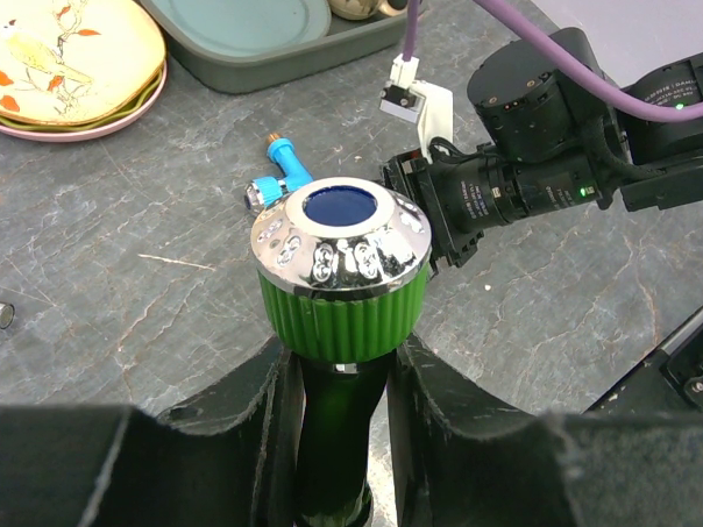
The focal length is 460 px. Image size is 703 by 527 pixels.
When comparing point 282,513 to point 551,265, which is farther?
point 551,265

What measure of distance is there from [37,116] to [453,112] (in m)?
0.461

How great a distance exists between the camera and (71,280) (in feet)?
1.245

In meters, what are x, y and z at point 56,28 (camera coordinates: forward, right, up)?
(0.460, -0.299, 0.239)

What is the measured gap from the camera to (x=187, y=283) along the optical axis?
0.402 meters

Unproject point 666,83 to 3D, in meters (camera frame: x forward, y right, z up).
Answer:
(0.272, 0.190, 0.109)

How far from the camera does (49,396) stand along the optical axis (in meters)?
0.336

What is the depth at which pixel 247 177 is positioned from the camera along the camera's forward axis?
18.55 inches

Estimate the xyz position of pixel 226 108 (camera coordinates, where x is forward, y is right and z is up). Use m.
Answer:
(0.508, -0.139, 0.173)

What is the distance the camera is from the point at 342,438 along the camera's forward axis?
0.385 feet

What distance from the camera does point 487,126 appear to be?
28.2cm

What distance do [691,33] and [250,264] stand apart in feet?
2.365

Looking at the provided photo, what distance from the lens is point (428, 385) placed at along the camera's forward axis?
87 mm

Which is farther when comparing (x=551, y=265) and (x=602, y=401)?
(x=551, y=265)

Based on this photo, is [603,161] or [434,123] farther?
[434,123]

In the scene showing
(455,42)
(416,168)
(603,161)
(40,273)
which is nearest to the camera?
(603,161)

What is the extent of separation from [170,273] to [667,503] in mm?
414

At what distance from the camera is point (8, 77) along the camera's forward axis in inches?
16.52

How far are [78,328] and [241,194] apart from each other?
0.189 metres

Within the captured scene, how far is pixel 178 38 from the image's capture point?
0.458 meters

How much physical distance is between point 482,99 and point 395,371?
8.44 inches

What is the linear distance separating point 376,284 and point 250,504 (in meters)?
0.042

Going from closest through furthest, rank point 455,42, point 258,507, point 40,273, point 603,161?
point 258,507, point 603,161, point 40,273, point 455,42
